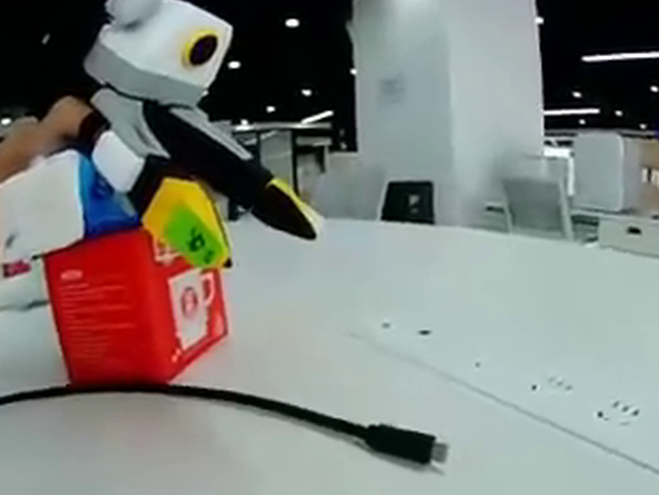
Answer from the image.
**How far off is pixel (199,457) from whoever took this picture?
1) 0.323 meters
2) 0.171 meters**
2) 0.171 meters

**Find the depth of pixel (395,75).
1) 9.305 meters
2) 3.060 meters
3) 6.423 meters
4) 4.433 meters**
2) 3.060 meters

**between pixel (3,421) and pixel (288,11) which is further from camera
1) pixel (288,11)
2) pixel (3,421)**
1) pixel (288,11)

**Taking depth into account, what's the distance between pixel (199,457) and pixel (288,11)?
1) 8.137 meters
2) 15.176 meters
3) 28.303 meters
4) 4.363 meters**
4) 4.363 meters

